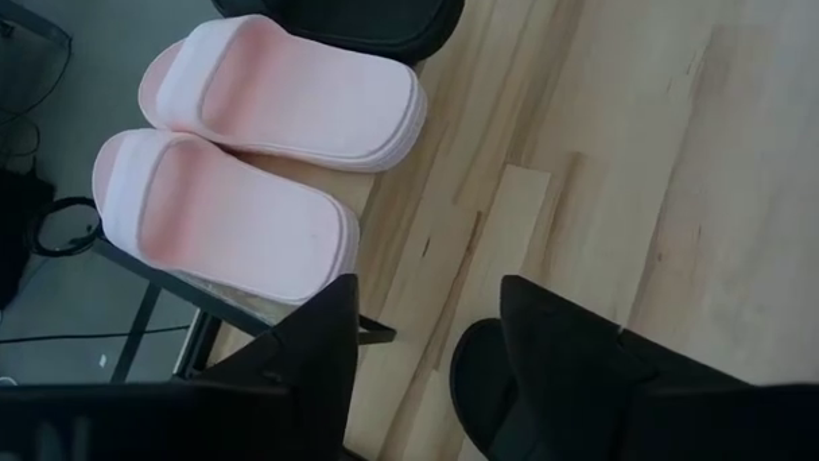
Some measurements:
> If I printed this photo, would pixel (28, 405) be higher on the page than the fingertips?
no
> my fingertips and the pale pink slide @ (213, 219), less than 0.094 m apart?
no
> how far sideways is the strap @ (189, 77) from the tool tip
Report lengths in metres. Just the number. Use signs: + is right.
-0.149
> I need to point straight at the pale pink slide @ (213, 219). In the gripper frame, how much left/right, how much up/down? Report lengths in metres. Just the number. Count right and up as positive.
[-0.133, -0.045]
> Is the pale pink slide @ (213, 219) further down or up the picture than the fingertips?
up
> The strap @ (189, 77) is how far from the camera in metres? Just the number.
0.296
